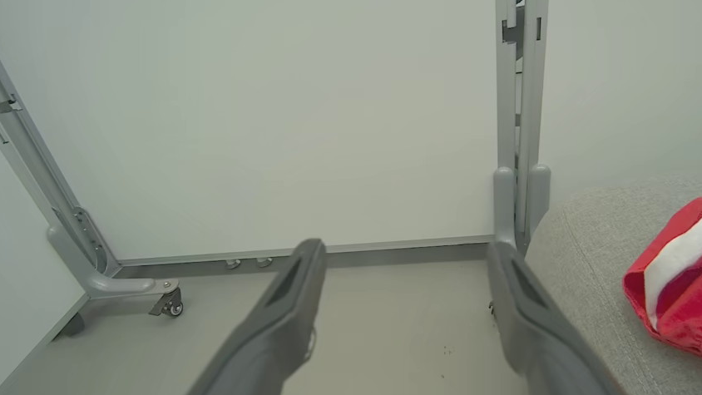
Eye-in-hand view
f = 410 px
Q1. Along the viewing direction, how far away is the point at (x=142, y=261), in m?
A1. 1.060 metres.

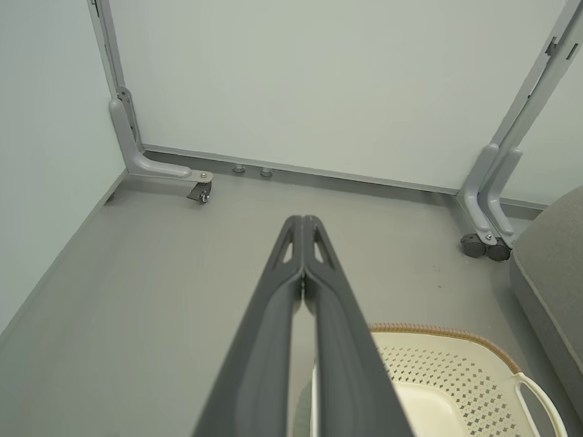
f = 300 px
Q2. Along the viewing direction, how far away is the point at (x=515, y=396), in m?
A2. 0.395 metres.

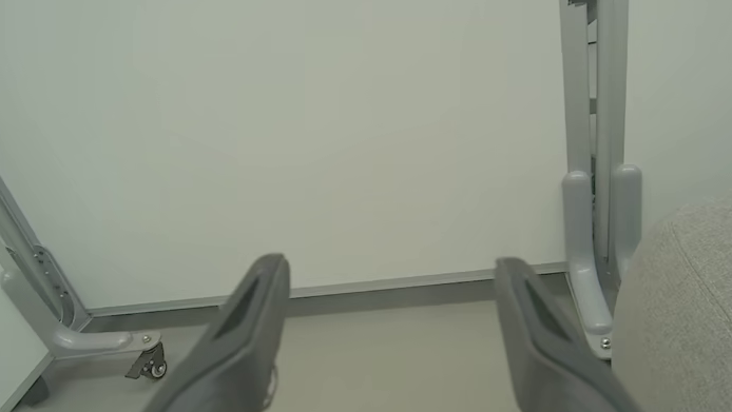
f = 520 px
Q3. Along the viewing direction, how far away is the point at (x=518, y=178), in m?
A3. 0.775 metres.

